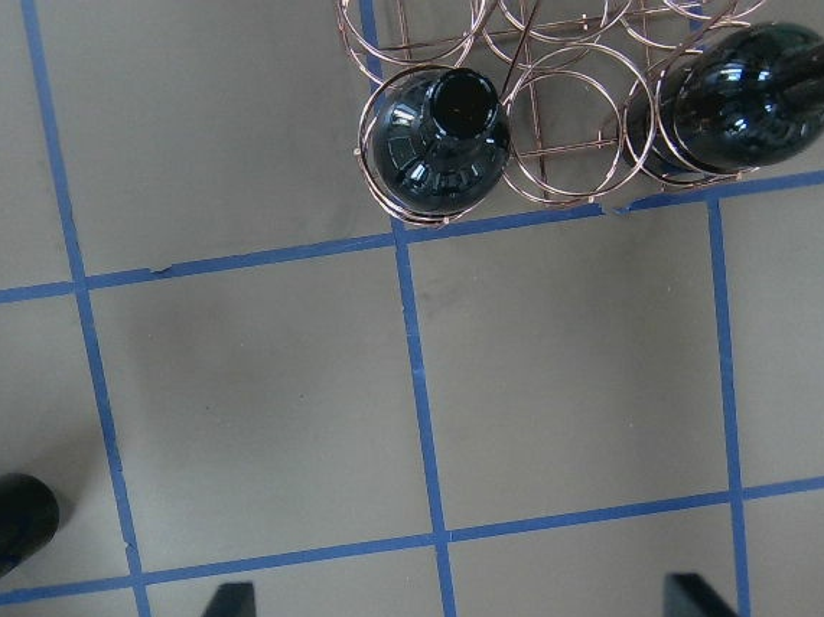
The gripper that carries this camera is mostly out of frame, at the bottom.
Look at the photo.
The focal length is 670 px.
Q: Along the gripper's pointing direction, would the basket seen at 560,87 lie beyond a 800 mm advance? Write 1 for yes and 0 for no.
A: 0
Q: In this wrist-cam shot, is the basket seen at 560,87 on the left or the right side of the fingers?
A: right
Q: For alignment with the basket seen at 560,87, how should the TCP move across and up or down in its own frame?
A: 101 mm right and 218 mm up
